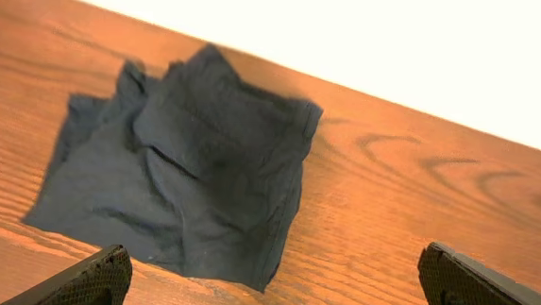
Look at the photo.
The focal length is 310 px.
depth check: pixel x=258, y=13 vs the shorts at pixel x=189, y=160, which is farther
a) pixel x=258, y=13 b) the shorts at pixel x=189, y=160

a

How much distance separates the camera from pixel x=190, y=36?
a) 86.9 centimeters b) 49.1 centimeters

b

What's the z-distance of pixel x=333, y=234 from the camera?
a) 40.2 centimeters b) 19.6 centimeters

a

